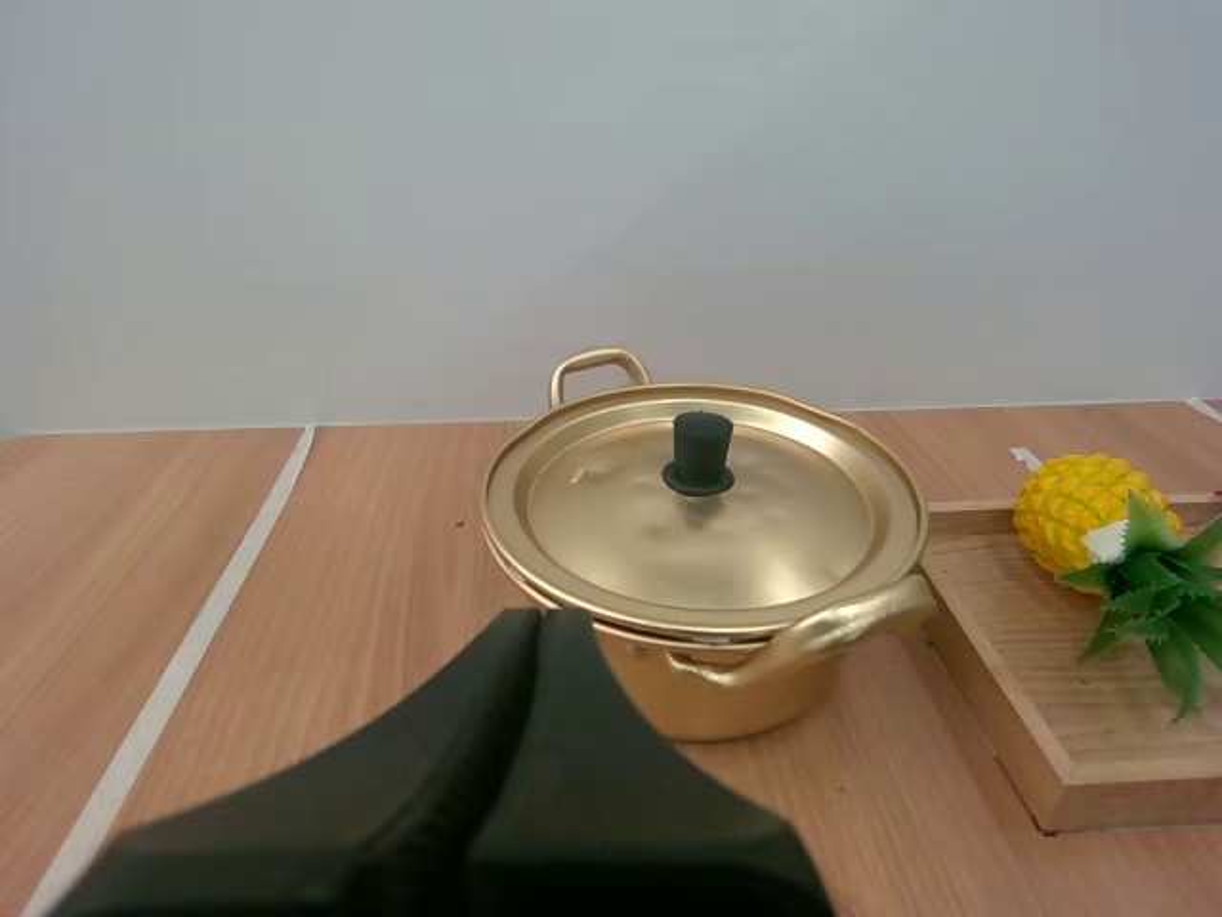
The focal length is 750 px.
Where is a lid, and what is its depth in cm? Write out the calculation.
Location: (745, 514)
Endpoints: (499, 455), (909, 568)
Size in pixels = √((909 − 499)² + (568 − 455)²) = 425 px
Actual size ≈ 16.5 cm
Depth = focal length × actual size ÷ size in pixels = 750 × 16.5 ÷ 425 = 29.1 cm
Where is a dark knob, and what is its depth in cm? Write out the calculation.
Location: (697, 472)
Endpoints: (698, 411), (698, 495)
Size in pixels = 495 − 411 = 84 px
Actual size ≈ 3.2 cm
Depth = focal length × actual size ÷ size in pixels = 750 × 3.2 ÷ 84 = 28.6 cm
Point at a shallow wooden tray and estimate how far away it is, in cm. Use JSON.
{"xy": [1089, 744], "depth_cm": 26.4}
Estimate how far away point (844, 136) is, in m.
0.420
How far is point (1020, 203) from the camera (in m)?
0.448
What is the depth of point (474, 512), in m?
0.404
